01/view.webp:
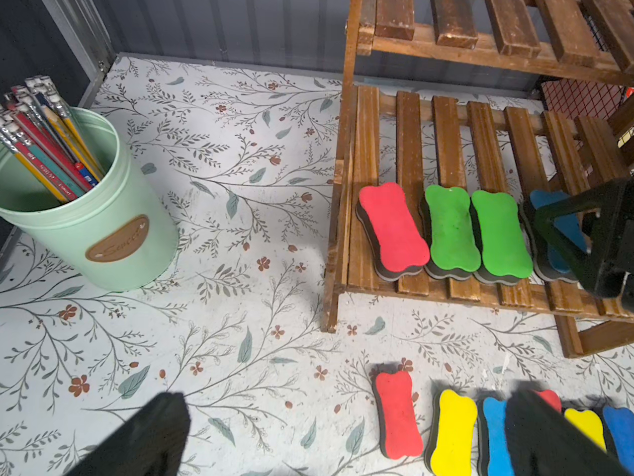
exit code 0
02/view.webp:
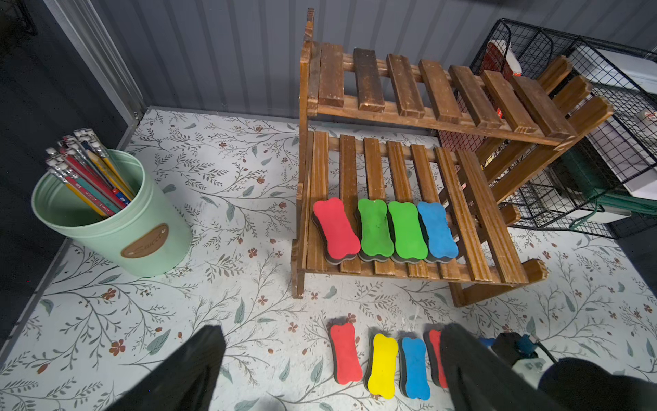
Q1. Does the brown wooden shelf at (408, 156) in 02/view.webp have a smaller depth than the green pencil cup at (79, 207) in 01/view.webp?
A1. no

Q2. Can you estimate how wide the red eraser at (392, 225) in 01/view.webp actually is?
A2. 38 millimeters

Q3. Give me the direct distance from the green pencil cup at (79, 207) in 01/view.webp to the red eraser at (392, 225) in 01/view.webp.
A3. 242 millimeters

